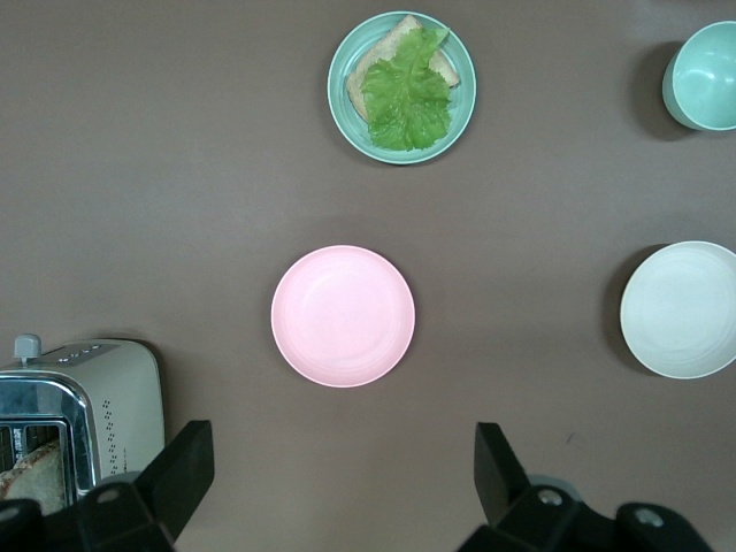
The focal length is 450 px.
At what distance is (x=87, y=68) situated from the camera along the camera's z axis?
0.601m

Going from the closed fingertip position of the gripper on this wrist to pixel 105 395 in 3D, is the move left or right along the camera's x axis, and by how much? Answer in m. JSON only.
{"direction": "left", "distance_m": 0.292}

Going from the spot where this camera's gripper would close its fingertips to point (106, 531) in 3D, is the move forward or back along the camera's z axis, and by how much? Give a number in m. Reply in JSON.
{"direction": "back", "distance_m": 0.075}

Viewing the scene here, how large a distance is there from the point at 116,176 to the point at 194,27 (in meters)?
0.230

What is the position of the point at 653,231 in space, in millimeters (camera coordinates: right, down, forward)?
(400, -70, 627)

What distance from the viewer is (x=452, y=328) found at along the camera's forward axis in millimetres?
636

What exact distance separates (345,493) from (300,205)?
0.424m

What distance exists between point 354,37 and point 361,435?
1.807 feet

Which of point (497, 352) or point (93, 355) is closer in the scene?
point (93, 355)

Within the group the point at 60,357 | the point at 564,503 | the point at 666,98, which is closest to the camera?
the point at 564,503

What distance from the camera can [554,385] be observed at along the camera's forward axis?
0.641 meters

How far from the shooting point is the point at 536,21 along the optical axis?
0.604 metres

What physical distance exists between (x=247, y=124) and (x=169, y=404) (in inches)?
16.28

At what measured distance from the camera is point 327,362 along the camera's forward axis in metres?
0.633

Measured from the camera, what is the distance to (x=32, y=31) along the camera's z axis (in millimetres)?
596

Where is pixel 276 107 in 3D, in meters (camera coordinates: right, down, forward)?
(-0.130, -0.238, 0.609)

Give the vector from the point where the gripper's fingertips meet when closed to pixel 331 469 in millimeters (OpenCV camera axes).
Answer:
(-48, 214, 485)

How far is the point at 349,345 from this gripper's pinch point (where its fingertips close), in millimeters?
471

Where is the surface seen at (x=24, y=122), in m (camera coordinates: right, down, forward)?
(-0.476, -0.217, 0.606)

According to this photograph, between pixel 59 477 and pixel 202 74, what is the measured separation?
20.58 inches

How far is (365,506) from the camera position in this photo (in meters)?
0.653

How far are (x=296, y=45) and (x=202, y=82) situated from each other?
5.39 inches

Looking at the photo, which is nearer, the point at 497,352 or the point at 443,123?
the point at 443,123

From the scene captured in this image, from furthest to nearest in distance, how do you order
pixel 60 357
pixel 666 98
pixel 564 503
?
pixel 666 98 → pixel 60 357 → pixel 564 503

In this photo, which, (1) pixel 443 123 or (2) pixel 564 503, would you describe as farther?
(1) pixel 443 123

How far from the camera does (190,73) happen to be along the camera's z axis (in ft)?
1.982

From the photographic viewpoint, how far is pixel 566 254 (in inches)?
24.77
